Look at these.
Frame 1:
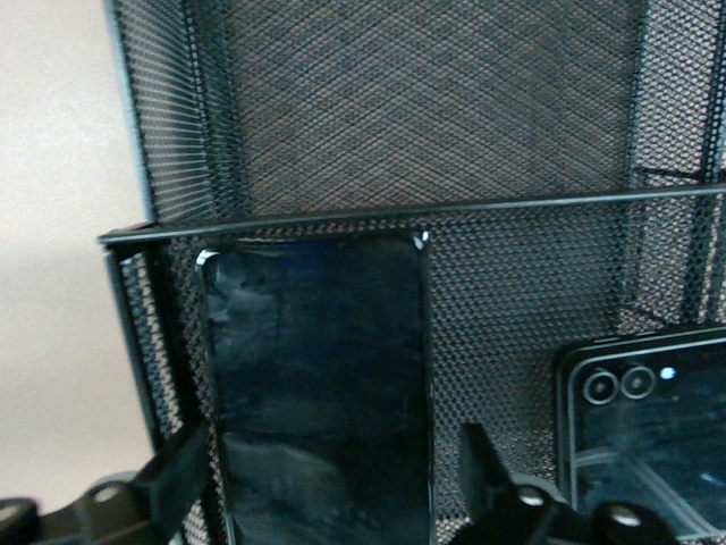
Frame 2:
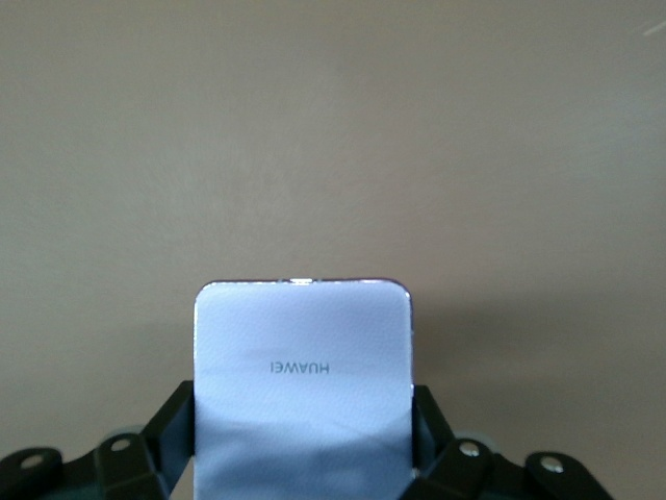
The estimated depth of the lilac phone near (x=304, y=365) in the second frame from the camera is 13.6 centimeters.
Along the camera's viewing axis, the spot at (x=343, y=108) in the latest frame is 23.5 centimeters out.
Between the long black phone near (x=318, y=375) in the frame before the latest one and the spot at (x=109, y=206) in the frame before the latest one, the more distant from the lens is the spot at (x=109, y=206) in the frame before the latest one.
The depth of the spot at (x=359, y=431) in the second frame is 13.4 centimeters.
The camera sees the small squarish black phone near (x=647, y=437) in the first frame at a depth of 17.3 centimeters.
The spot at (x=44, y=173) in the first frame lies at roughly 25.6 centimeters from the camera.
